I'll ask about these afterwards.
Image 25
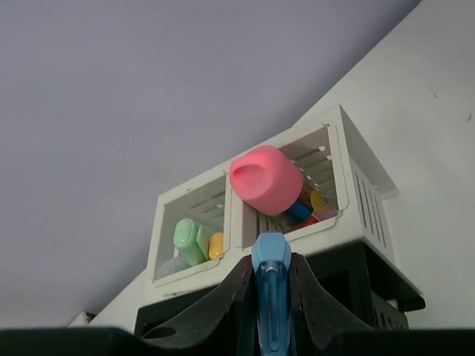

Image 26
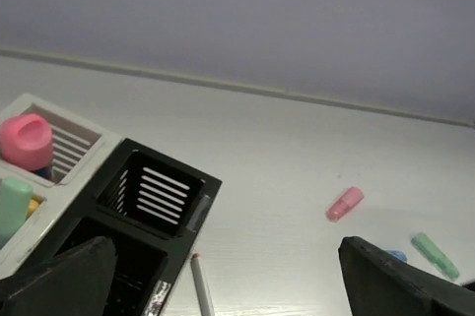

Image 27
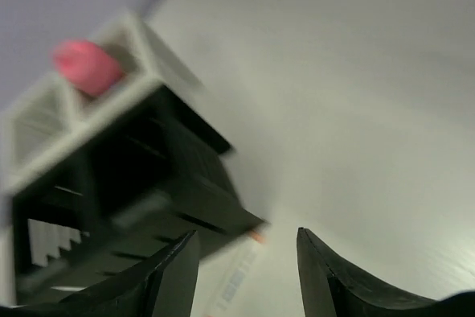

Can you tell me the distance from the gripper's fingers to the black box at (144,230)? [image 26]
The gap is 7.3 inches.
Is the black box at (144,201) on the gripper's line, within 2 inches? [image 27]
no
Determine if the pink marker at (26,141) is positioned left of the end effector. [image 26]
yes
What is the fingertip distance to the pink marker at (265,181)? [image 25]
Around 3.5 inches to the pink marker at (265,181).
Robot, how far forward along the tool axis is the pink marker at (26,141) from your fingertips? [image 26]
Around 6.2 inches forward.
